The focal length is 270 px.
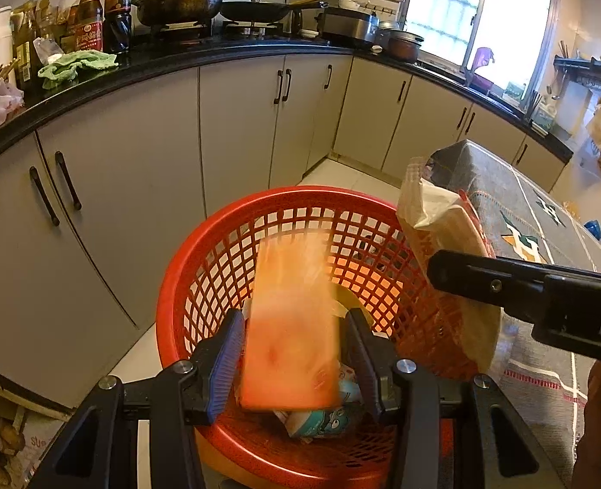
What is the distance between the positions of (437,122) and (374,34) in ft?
2.122

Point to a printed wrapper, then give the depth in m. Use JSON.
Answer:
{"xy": [323, 419], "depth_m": 0.159}

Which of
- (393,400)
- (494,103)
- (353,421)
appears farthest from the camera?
(494,103)

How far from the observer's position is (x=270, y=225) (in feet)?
0.689

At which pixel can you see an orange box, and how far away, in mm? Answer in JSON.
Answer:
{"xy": [290, 339], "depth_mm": 100}

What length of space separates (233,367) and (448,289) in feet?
0.317

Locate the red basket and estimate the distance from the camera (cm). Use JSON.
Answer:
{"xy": [193, 261], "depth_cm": 15.3}

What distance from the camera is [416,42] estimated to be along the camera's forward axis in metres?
1.245

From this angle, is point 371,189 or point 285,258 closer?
point 285,258

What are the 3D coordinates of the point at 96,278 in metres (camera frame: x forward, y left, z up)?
(0.491, 0.483, -0.079)

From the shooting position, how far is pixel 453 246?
110 millimetres

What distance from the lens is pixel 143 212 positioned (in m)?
0.564

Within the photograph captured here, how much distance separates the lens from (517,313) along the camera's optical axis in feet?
0.227

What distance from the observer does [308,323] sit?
104mm

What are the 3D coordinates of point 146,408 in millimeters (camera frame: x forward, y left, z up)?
(57, 45, -48)

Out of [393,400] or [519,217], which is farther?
[519,217]

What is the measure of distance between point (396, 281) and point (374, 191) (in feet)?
4.730

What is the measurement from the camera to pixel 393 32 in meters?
1.262

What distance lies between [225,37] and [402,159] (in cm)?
123.6

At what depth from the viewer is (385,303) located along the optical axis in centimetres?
22.6
